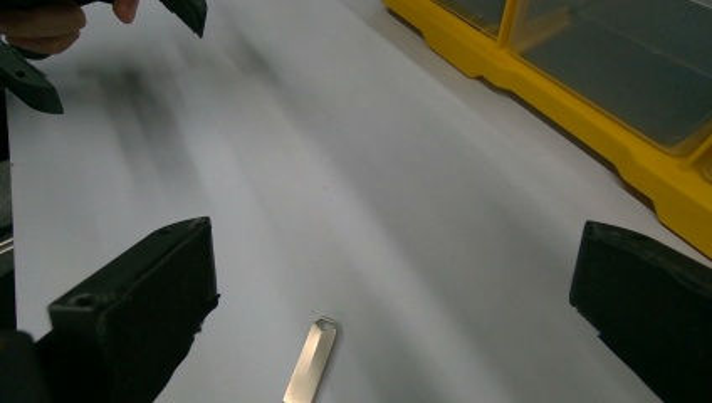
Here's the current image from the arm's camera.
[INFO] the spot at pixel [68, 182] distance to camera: 24 centimeters
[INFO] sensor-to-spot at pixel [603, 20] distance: 18 centimeters
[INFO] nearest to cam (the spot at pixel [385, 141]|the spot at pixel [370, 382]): the spot at pixel [370, 382]
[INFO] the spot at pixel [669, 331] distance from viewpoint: 7 centimeters
